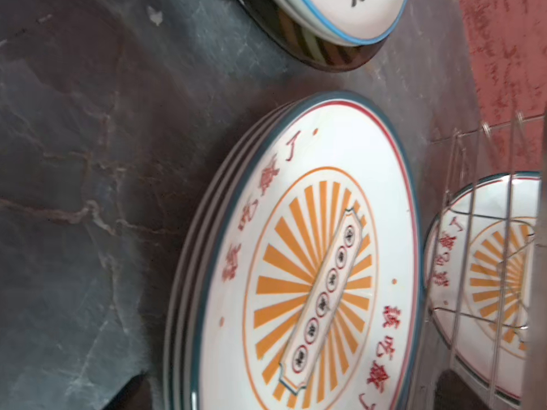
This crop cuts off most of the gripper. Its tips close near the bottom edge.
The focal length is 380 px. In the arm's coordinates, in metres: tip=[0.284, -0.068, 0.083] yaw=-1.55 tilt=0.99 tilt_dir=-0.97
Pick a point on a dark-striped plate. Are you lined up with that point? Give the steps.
Dark-striped plate: at (324, 54)
Where the gripper would land if lowered vertically: (181, 349)
Error right in the picture ≈ 0.089 m
Error up in the picture ≈ 0.110 m
Picture right, in the arm's axes = (cos(yaw), sin(yaw)) = (cos(-1.55), sin(-1.55)) = (0.021, -1.000)
Picture up, in the arm's axes = (-sin(yaw), cos(yaw)) = (1.000, 0.021)
Move = error right * picture right + error up * picture up = 0.089 * (0.021, -1.000) + 0.110 * (1.000, 0.021) = (0.112, -0.087) m
New position = tip + move = (0.284, -0.068) + (0.112, -0.087) = (0.396, -0.155) m
Length of the move = sqrt(0.112^2 + (-0.087)^2) = 0.142 m
Lined up (within 0.02 m)? 0.142 >= 0.02, so no
